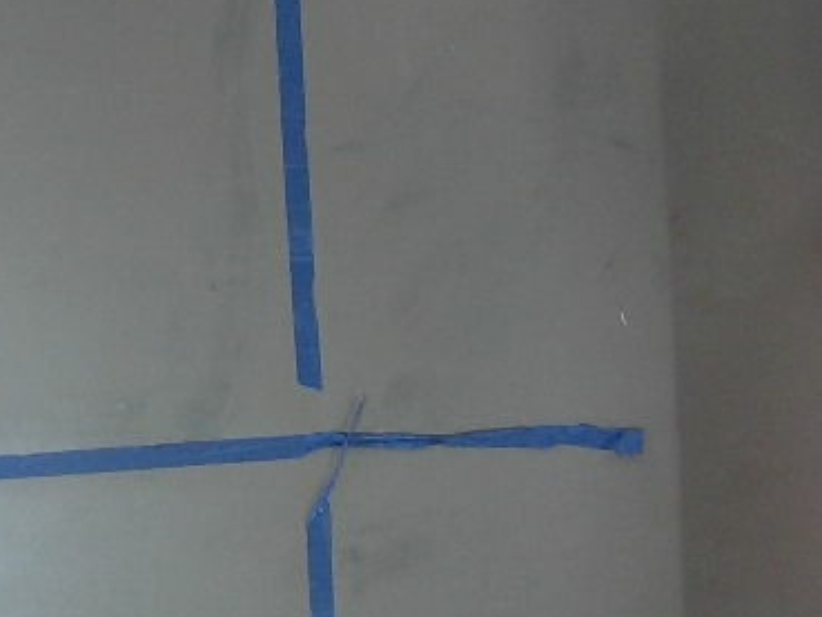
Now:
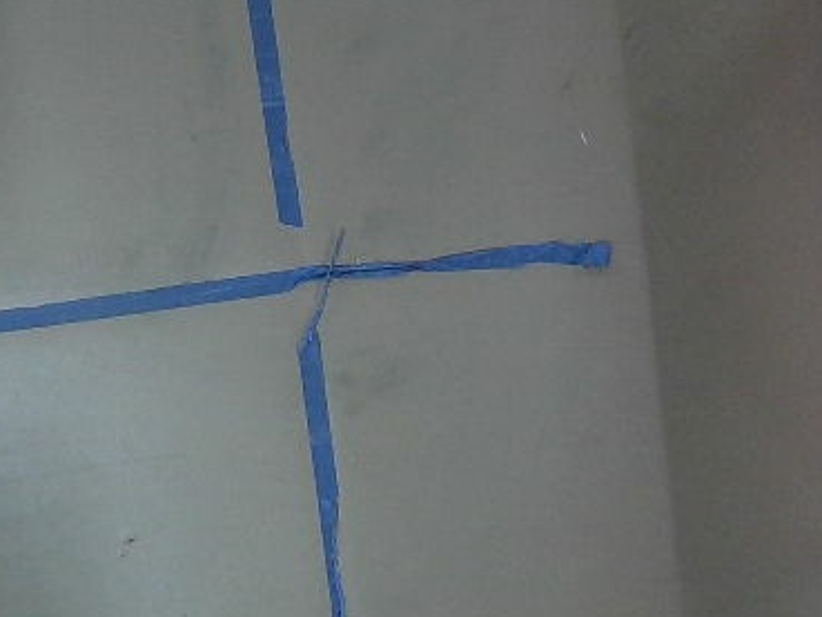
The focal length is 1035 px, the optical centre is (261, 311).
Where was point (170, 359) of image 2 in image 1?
[167, 522]
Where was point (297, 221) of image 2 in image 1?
[316, 383]
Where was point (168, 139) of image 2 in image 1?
[184, 286]
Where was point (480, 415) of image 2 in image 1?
[495, 602]
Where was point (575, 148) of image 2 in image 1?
[614, 328]
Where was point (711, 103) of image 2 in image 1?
[755, 293]
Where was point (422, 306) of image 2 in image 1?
[442, 482]
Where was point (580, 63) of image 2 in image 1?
[624, 241]
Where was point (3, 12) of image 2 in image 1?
[17, 137]
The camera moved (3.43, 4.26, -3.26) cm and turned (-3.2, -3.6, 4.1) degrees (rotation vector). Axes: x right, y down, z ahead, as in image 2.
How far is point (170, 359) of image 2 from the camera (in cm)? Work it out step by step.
Same point in image 1: (167, 522)
Lens distortion: small
Without the rotation = (167, 522) rotated by (3.2, 3.6, -4.1) degrees = (246, 466)
Parallax in y = 466 - 359 = 107 px
Pixels from centre = 466 - 311 = 155 px
Depth = (focal length * move down - pixels from centre * move ahead) / parallax = (1035 * 4.26 - 155 * (-3.26)) / 107 = (4409.1 - (-505.3)) / 107 = 4914.4 / 107 = 45.9 cm
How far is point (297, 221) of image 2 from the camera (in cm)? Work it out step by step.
Same point in image 1: (316, 383)
Lens distortion: small
Without the rotation = (316, 383) rotated by (3.2, 3.6, -4.1) degrees = (384, 319)
Parallax in y = 319 - 221 = 98 px
Pixels from centre = 319 - 311 = 8 px
Depth = (focal length * move down - pixels from centre * move ahead) / parallax = (1035 * 4.26 - 8 * (-3.26)) / 98 = (4409.1 - (-26.08)) / 98 = 4435.18 / 98 = 45.3 cm
